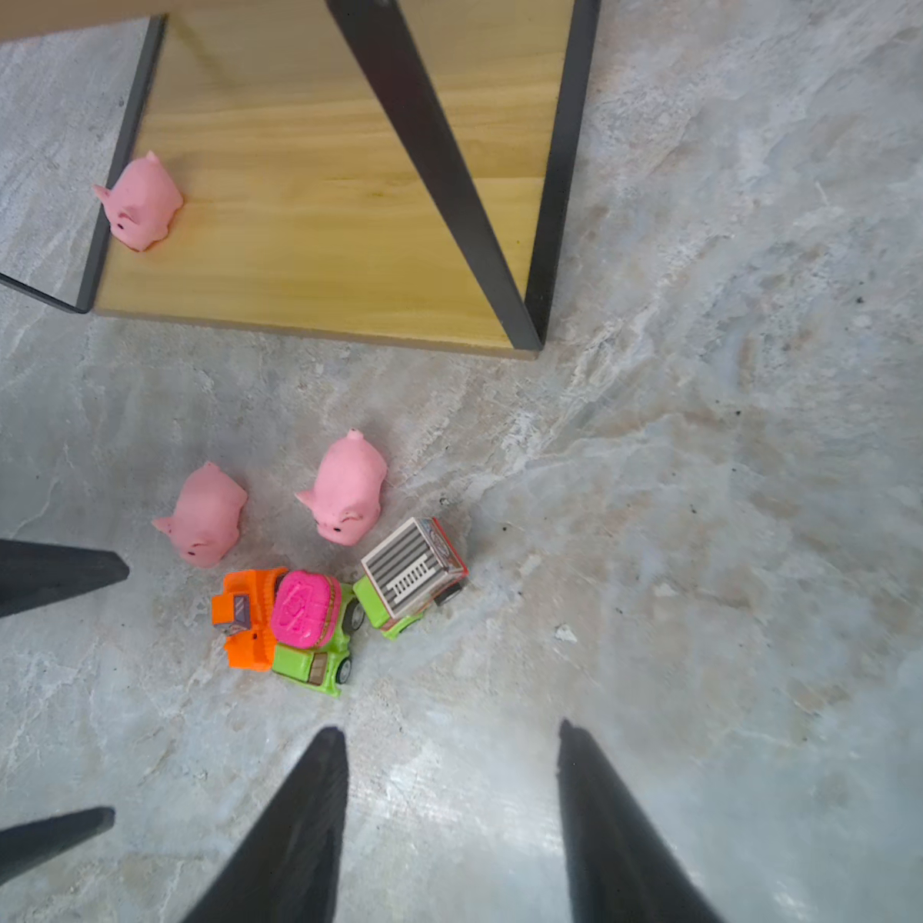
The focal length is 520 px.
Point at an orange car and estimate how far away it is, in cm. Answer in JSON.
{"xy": [247, 604], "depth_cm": 23.2}
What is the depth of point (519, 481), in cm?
23.0
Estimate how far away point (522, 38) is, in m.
0.25
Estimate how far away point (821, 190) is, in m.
0.21
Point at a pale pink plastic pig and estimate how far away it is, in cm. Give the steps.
Pixel: (144, 200)
Edge pixels: (110, 223), (174, 183)
Apparent size = sqrt((174 - 110)^2 + (223 - 183)^2) = 75 px
True size ≈ 4.1 cm
Depth = focal length * true size / apparent size = 520 * 4.1 / 75 = 28.4 cm
